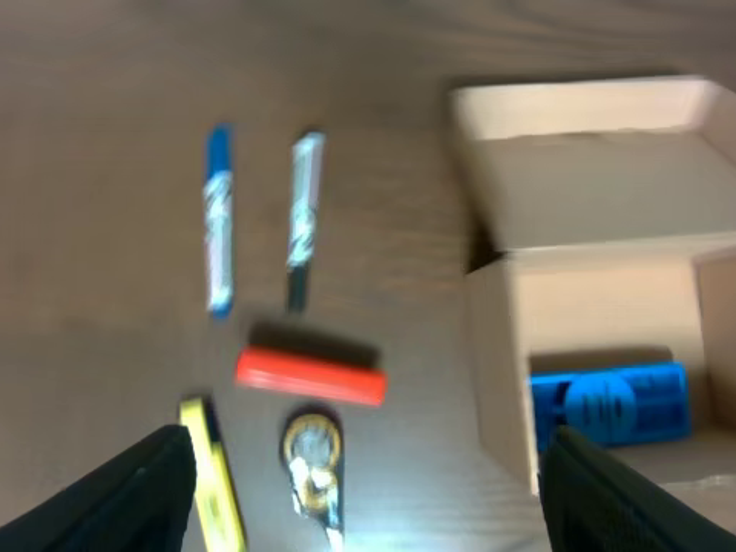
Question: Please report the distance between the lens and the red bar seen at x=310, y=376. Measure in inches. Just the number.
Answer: 13.1

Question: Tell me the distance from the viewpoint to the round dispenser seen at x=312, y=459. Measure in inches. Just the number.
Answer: 13.9

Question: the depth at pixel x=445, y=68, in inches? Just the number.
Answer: 15.8

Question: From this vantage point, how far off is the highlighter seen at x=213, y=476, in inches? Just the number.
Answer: 13.6

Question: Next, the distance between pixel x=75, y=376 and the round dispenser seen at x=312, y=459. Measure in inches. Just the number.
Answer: 7.2

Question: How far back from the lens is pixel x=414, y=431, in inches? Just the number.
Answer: 14.6

